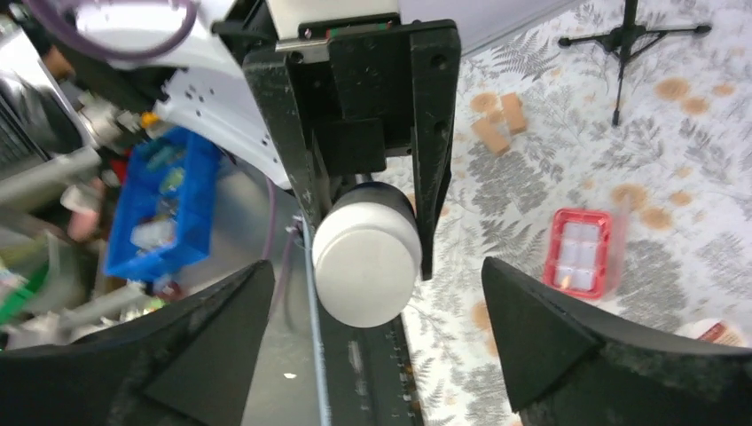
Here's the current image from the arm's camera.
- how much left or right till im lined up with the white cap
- 0.4 cm left
